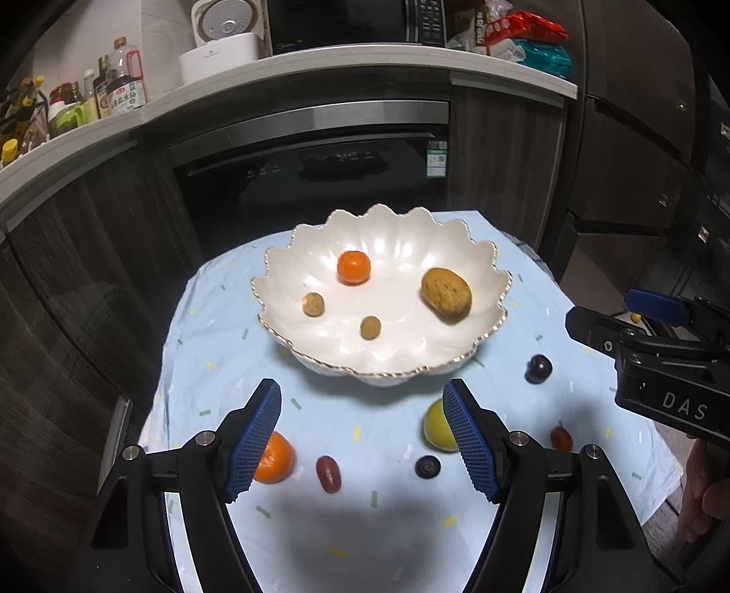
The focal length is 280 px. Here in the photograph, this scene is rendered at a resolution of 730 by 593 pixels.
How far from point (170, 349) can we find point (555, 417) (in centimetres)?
44.9

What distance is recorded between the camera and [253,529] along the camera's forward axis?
0.546 ft

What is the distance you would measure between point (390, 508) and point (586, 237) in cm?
76.0

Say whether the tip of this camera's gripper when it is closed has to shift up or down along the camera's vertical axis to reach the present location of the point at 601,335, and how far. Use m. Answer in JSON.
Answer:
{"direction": "up", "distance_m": 0.023}

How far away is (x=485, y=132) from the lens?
472 mm

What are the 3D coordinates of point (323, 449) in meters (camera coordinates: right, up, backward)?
(-0.034, -0.121, -0.224)

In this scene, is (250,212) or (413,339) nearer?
(413,339)

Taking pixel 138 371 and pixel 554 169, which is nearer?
pixel 138 371

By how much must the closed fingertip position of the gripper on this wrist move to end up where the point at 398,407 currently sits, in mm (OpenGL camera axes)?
(35, -55, -119)

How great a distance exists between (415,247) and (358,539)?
358 millimetres

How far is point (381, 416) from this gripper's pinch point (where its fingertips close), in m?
0.131

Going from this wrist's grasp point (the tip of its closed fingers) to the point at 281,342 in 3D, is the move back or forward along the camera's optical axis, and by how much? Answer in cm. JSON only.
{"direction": "forward", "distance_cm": 10.8}

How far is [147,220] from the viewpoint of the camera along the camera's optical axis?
41.8 centimetres

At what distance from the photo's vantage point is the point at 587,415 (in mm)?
206

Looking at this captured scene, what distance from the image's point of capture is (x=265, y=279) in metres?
0.305

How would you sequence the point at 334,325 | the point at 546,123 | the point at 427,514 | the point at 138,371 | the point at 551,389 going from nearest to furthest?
the point at 427,514 < the point at 551,389 < the point at 334,325 < the point at 138,371 < the point at 546,123

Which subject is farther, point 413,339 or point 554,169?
point 554,169

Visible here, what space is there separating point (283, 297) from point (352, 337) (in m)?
0.095

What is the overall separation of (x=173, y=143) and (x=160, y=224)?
0.177 m

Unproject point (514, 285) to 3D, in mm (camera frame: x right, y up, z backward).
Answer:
(213, 36, -349)

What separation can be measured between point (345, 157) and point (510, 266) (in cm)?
37.0

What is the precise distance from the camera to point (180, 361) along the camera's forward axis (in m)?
0.289

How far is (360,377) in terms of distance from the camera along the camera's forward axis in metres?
0.209

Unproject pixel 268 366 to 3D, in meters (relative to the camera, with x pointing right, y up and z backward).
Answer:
(-0.102, -0.060, -0.290)

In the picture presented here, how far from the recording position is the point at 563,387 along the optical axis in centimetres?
23.5

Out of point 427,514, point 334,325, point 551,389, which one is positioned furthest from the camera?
point 334,325

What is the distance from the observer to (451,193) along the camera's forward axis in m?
0.576
